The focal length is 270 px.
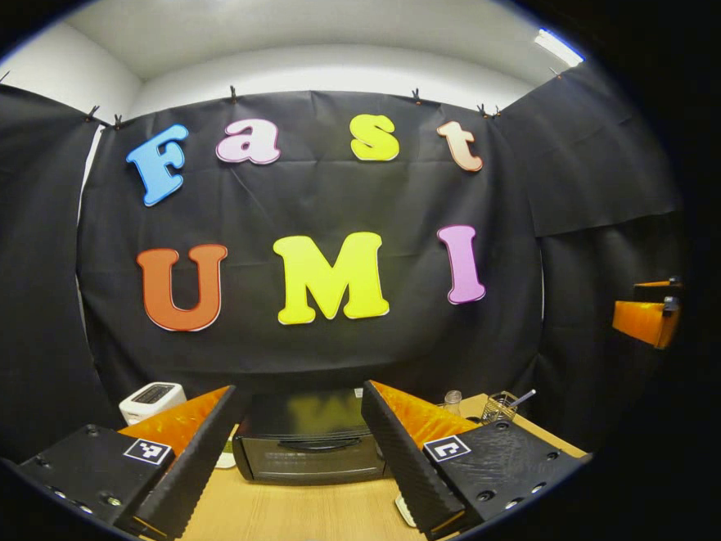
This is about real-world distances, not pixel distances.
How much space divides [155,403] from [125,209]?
0.695 m

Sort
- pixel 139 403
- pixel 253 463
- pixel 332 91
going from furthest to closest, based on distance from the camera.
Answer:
pixel 332 91, pixel 139 403, pixel 253 463

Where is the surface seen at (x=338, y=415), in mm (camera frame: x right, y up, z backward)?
(-26, -307, -421)

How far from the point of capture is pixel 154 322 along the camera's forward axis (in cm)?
58.2

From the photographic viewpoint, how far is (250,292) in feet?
2.326

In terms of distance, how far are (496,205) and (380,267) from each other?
583 millimetres

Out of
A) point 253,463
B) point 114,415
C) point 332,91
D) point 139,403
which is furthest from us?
point 332,91

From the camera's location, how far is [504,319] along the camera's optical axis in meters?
0.879

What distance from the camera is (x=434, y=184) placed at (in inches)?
35.28

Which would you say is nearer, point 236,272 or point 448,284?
point 236,272

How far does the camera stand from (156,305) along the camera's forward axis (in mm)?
593

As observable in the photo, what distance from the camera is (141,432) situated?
2.20 inches

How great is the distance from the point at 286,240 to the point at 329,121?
55.5 centimetres

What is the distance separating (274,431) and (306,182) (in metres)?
0.782

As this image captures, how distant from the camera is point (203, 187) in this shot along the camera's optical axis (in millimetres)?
700

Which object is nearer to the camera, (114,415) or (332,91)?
(114,415)

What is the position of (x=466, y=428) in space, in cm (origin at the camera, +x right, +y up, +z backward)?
(5.0, -7.4, -8.5)

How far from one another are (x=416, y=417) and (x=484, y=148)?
4.058ft

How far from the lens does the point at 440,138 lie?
942 millimetres

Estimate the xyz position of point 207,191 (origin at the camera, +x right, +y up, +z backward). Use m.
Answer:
(-0.481, 0.302, -0.704)

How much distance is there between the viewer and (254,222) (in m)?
0.741

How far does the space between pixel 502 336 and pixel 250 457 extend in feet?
3.029

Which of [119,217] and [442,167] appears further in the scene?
[442,167]
